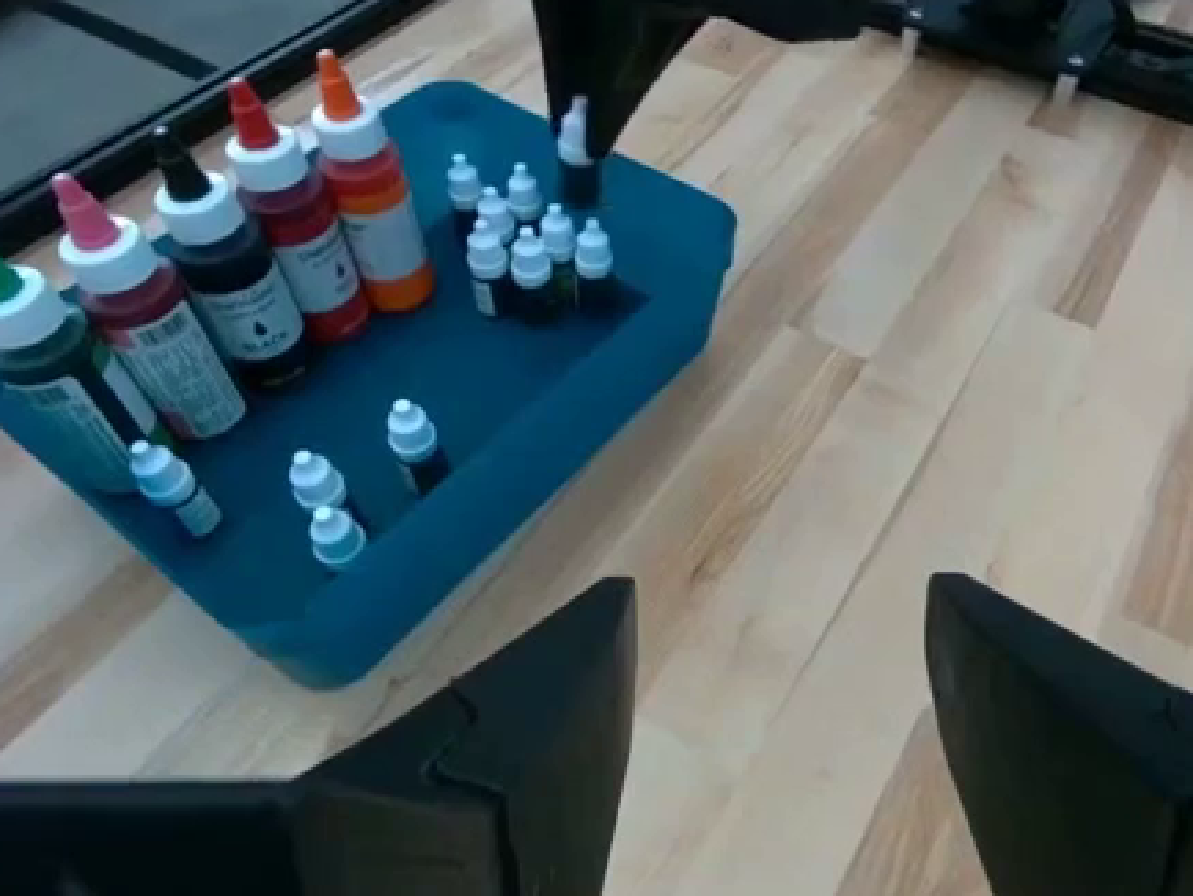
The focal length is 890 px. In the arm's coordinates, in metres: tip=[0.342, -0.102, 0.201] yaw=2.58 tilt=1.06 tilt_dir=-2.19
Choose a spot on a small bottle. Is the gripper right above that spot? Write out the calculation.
Small bottle: pixel (171, 487)
Spot straight below the gripper: below the image
Error right in the image ≈ -0.192 m
Error up in the image ≈ 0.150 m
Image right, in the arm's axes = (cos(yaw), sin(yaw)) = (cos(2.58), sin(2.58)) = (-0.846, 0.533)
Image up, in the arm's axes = (-sin(yaw), cos(yaw)) = (-0.533, -0.846)
Move = error right × image right + error up × image up = -0.192 × (-0.846, 0.533) + 0.150 × (-0.533, -0.846) = (0.082, -0.229) m
Target = tip + move = (0.342, -0.102) + (0.082, -0.229) = (0.424, -0.331) m
Length of the move = √(0.082² + (-0.229)²) = 0.243 m
Lined up (within 0.02 m)? 0.243 ≥ 0.02, so no
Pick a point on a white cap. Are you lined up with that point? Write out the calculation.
White cap: pixel (320, 485)
Spot straight below the gripper: below the image
Error right in the image ≈ -0.135 m
Error up in the image ≈ 0.147 m
Image right, in the arm's axes = (cos(yaw), sin(yaw)) = (cos(2.58), sin(2.58)) = (-0.846, 0.533)
Image up, in the arm's axes = (-sin(yaw), cos(yaw)) = (-0.533, -0.846)
Move = error right × image right + error up × image up = -0.135 × (-0.846, 0.533) + 0.147 × (-0.533, -0.846) = (0.036, -0.196) m
Target = tip + move = (0.342, -0.102) + (0.036, -0.196) = (0.378, -0.298) m
Length of the move = √(0.036² + (-0.196)²) = 0.199 m
Lined up (within 0.02 m)? 0.199 ≥ 0.02, so no
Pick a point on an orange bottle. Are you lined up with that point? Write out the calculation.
Orange bottle: pixel (361, 163)
Spot straight below the gripper: below the image
Error right in the image ≈ -0.144 m
Error up in the image ≈ 0.281 m
Image right, in the arm's axes = (cos(yaw), sin(yaw)) = (cos(2.58), sin(2.58)) = (-0.846, 0.533)
Image up, in the arm's axes = (-sin(yaw), cos(yaw)) = (-0.533, -0.846)
Move = error right × image right + error up × image up = -0.144 × (-0.846, 0.533) + 0.281 × (-0.533, -0.846) = (-0.028, -0.314) m
Target = tip + move = (0.342, -0.102) + (-0.028, -0.314) = (0.314, -0.416) m
Length of the move = √((-0.028)² + (-0.314)²) = 0.315 m
Lined up (within 0.02 m)? 0.315 ≥ 0.02, so no
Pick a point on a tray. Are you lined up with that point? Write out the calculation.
Tray: pixel (496, 391)
Spot straight below the gripper: below the image
Error right in the image ≈ -0.088 m
Error up in the image ≈ 0.233 m
Image right, in the arm's axes = (cos(yaw), sin(yaw)) = (cos(2.58), sin(2.58)) = (-0.846, 0.533)
Image up, in the arm's axes = (-sin(yaw), cos(yaw)) = (-0.533, -0.846)
Move = error right × image right + error up × image up = -0.088 × (-0.846, 0.533) + 0.233 × (-0.533, -0.846) = (-0.050, -0.244) m
Target = tip + move = (0.342, -0.102) + (-0.050, -0.244) = (0.292, -0.346) m
Length of the move = √((-0.050)² + (-0.244)²) = 0.249 m
Lined up (within 0.02 m)? 0.249 ≥ 0.02, so no
